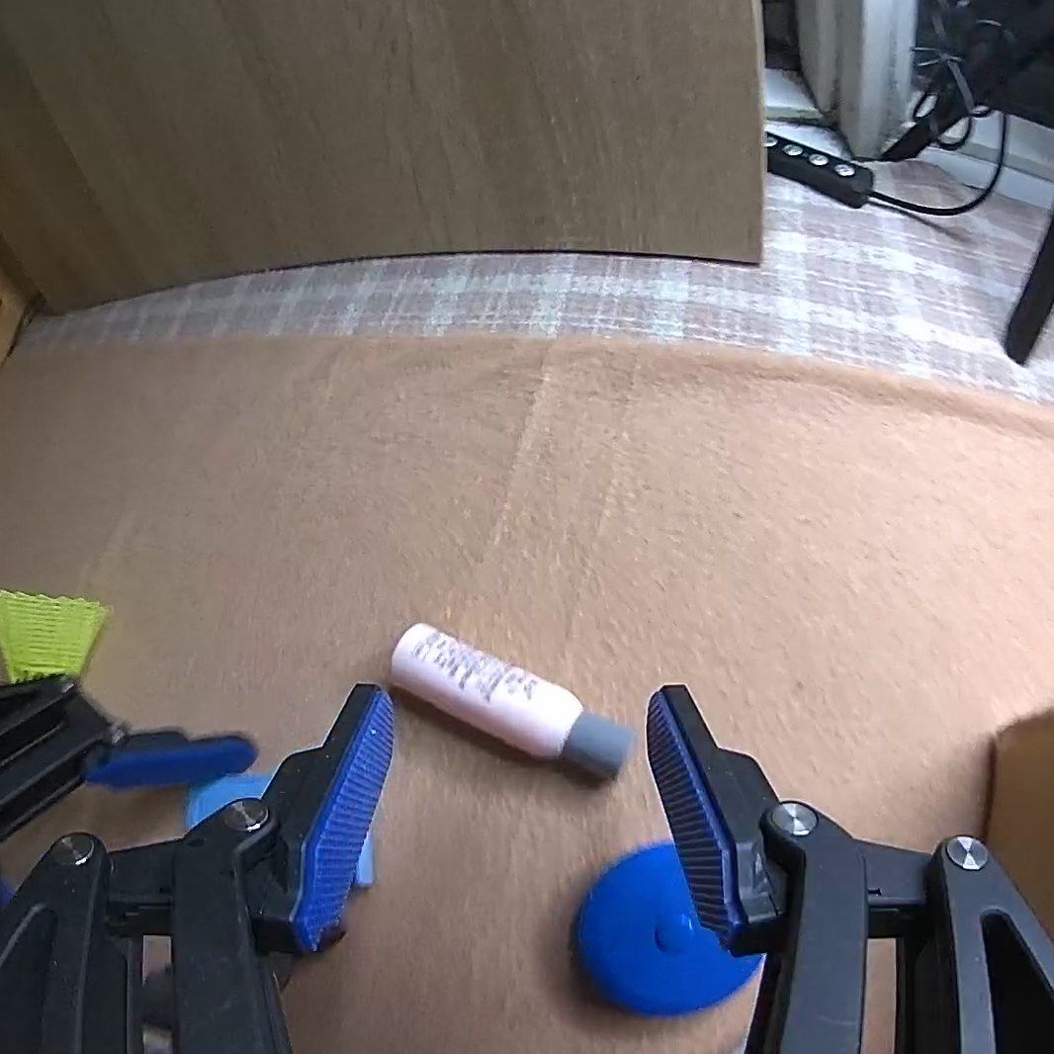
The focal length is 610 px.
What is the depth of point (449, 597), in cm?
19.3
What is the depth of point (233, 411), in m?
0.26
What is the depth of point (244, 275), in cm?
31.1
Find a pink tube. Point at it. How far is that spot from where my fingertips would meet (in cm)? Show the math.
Where the fingertips would meet: pixel (522, 710), depth ≈ 12.9 cm
Pink tube: pixel (490, 691), depth ≈ 15.8 cm
Forward = object depth - fingertip depth = 15.8 - 12.9 = 2.9 cm
Right of the fingertips ≈ -0.8 cm
Down from the fingertips ≈ 0.3 cm
Distance = √(forward² + right² + down²) = √(2.9² + (-0.8)² + 0.3²) = 3.0 cm
